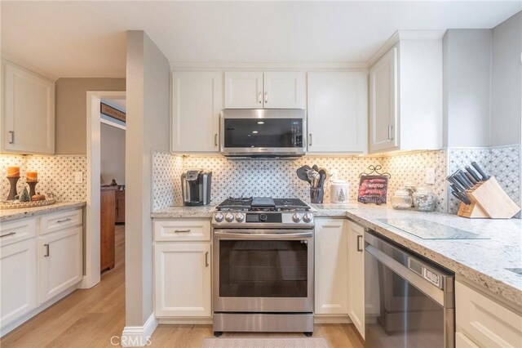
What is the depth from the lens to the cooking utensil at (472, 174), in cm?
163.7
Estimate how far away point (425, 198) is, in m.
1.854
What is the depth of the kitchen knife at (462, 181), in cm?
164.8
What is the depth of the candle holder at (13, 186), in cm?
230.7
